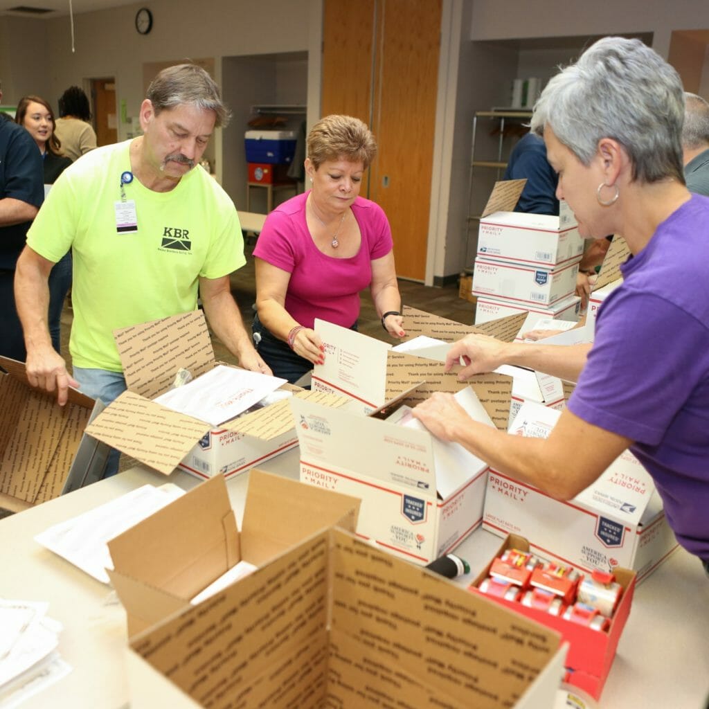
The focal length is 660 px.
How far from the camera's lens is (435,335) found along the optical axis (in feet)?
5.56

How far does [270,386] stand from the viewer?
1.56 m

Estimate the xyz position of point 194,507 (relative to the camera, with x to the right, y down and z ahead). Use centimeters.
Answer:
(-24, 23, 98)

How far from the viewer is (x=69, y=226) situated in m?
1.64

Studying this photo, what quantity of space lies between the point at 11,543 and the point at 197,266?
86 cm

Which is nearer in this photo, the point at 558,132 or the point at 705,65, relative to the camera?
the point at 558,132

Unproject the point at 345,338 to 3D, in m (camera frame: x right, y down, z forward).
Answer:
(-0.02, -0.04, 1.58)

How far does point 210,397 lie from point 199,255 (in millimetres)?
460

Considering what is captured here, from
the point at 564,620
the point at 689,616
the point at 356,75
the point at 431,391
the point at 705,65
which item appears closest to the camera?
the point at 564,620

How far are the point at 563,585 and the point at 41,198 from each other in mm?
2367

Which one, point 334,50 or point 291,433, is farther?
point 334,50

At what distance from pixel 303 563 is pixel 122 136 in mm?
10088

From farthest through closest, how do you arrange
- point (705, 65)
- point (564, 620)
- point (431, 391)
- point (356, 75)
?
point (356, 75) > point (705, 65) > point (431, 391) > point (564, 620)

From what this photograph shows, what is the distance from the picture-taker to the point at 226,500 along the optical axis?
1040mm

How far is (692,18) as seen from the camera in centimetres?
486

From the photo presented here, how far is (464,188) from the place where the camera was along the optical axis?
652cm

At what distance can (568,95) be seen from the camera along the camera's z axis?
3.20 feet

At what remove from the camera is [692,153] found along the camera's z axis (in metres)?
2.13

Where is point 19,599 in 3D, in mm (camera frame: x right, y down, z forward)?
(-532, 389, 1052)

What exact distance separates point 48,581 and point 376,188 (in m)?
6.12

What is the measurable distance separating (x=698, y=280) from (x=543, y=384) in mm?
777

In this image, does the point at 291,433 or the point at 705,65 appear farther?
the point at 705,65

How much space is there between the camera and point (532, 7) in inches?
218
